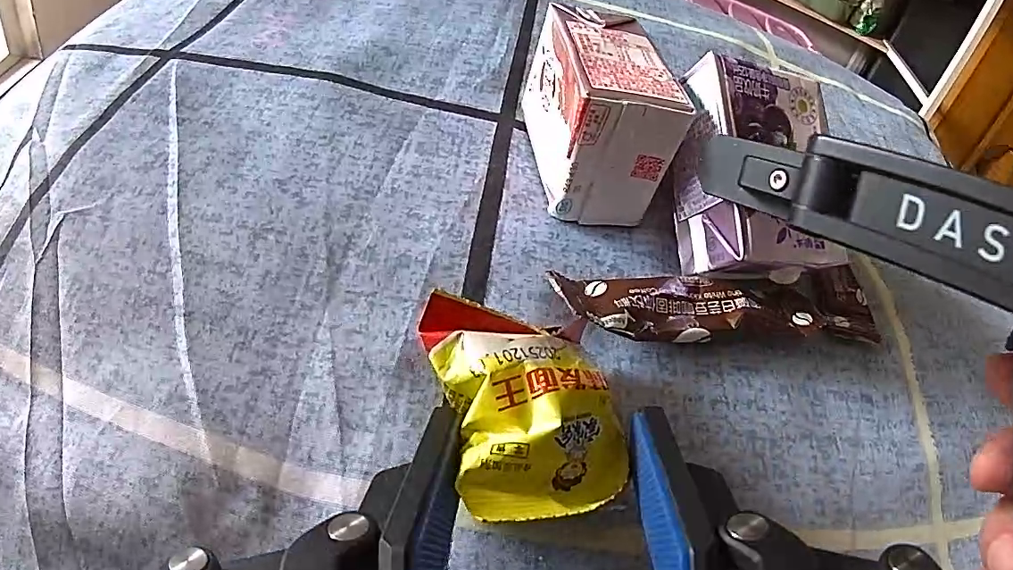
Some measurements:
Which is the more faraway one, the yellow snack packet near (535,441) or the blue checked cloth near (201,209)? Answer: the blue checked cloth
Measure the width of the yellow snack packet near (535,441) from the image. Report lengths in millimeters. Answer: 33 millimeters
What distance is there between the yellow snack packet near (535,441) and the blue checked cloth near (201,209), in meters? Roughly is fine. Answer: 0.13 meters
